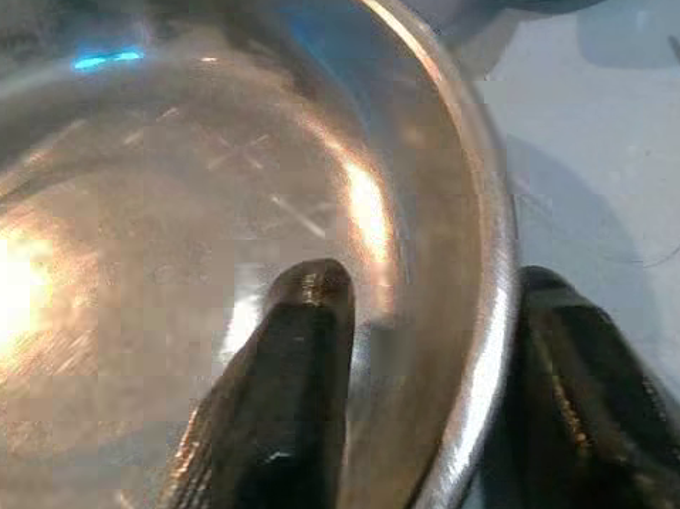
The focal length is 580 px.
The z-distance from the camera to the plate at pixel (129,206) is 14.4 cm.
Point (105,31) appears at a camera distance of 15.5 cm.
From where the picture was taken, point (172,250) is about 13.4 cm away.
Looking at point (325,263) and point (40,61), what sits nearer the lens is point (325,263).
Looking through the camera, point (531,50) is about 16.3 cm away.
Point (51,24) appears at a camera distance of 15.3 cm.
